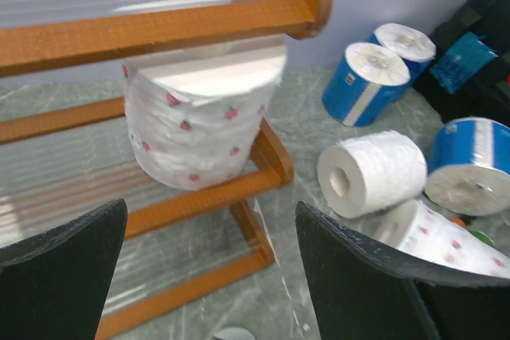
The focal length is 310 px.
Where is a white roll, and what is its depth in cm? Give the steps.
Location: (372, 168)
Opposite edges: (361, 136), (383, 208)
Apparent size = √((383 - 361)² + (208 - 136)²) = 75 px
Physical size ≈ 10.0 cm
Distance = focal length · physical size / apparent size = 310 · 10.0 / 75 = 41.3 cm
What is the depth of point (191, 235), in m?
0.40
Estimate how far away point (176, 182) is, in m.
0.25
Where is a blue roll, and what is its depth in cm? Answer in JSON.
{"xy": [397, 37], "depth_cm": 55.7}
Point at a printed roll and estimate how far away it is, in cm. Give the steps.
Location: (472, 187)
Opposite edges: (473, 117), (473, 214)
Apparent size = 214 - 117 = 97 px
Physical size ≈ 14.8 cm
Distance = focal length · physical size / apparent size = 310 · 14.8 / 97 = 47.3 cm
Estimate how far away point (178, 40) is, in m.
0.16
